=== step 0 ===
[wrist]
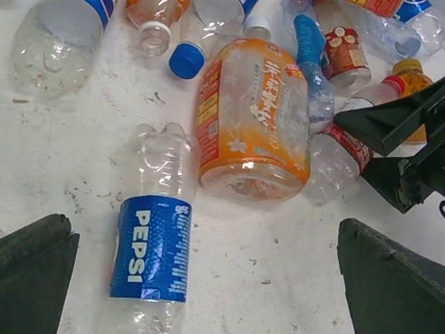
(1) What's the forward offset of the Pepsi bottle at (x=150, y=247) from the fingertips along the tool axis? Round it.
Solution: about 0.08 m
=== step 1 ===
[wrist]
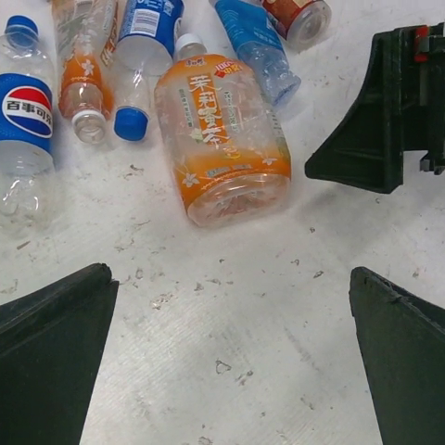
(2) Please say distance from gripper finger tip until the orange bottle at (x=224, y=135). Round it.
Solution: about 0.22 m
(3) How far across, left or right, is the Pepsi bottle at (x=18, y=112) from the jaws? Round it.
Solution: left by 0.20 m
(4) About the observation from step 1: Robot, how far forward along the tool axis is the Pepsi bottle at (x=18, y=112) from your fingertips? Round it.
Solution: about 0.22 m
